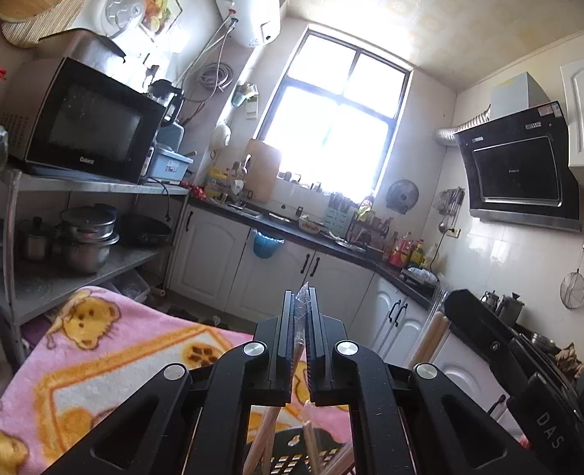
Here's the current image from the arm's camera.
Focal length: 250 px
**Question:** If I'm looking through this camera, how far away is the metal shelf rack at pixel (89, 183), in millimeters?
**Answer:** roughly 548 millimeters

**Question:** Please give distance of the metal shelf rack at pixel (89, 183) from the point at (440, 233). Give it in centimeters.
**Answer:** roughly 217.6 centimeters

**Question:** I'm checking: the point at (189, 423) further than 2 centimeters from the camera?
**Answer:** yep

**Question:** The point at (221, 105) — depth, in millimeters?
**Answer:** roughly 1618 millimeters

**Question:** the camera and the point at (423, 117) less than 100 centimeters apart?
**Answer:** nope

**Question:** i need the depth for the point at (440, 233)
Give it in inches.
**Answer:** roughly 71.1 inches

